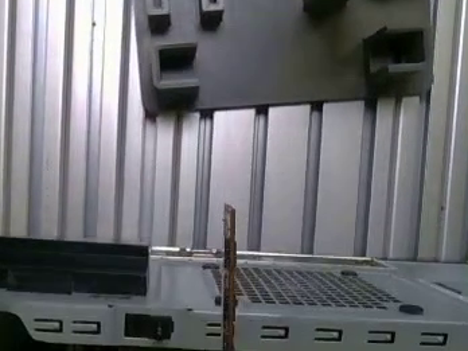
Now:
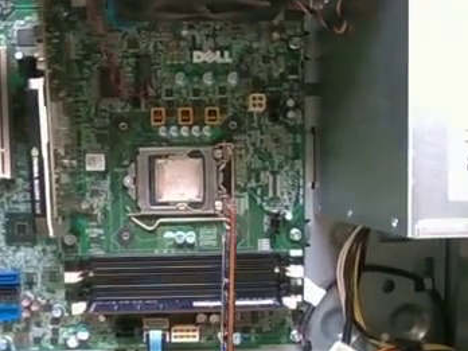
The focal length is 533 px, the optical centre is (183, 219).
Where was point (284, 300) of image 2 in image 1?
out of view
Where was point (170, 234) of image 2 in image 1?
out of view
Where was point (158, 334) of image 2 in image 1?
out of view
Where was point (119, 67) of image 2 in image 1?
hidden
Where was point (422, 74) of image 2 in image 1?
out of view
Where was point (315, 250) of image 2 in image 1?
out of view
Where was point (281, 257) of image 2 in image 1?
out of view
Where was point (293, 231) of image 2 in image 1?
out of view
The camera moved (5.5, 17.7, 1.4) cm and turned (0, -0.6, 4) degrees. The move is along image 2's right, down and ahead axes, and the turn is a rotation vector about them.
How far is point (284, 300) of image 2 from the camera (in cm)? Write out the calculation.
Match in image 1: out of view, so can't triangulate
Depth by eye ≈ 35.7 cm
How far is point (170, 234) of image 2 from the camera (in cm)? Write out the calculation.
Match in image 1: out of view, so can't triangulate
Depth by eye ≈ 37.2 cm
